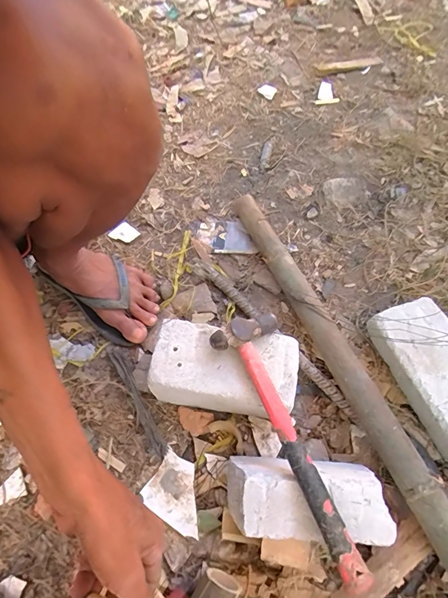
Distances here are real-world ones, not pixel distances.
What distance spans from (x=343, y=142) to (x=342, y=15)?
56.3 centimetres

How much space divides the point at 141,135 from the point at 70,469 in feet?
0.87

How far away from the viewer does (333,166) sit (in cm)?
75.7

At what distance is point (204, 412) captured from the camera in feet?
1.75

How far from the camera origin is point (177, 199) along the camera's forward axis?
0.74m

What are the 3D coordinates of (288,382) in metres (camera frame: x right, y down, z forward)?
(0.085, 0.110, 0.475)

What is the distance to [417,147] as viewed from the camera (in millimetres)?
752

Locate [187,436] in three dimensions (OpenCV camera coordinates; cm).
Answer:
(-5.4, 20.5, 53.5)

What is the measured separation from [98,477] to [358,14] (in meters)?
1.31

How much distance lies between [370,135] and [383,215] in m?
0.22

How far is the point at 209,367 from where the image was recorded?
1.586 ft

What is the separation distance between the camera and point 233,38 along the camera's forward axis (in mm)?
1007

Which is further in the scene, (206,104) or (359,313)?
(206,104)

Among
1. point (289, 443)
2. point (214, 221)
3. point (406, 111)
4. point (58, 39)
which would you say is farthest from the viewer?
point (406, 111)

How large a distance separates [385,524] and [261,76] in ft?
3.20

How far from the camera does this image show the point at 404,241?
0.68 meters

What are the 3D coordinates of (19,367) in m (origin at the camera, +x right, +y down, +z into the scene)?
(-0.167, 0.056, 0.293)

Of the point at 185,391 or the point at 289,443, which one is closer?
the point at 289,443

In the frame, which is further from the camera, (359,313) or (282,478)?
(359,313)

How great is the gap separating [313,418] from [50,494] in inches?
15.01

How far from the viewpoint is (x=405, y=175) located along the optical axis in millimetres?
738

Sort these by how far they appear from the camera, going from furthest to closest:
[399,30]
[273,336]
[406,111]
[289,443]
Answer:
[399,30] → [406,111] → [273,336] → [289,443]

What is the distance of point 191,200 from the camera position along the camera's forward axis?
28.80 inches
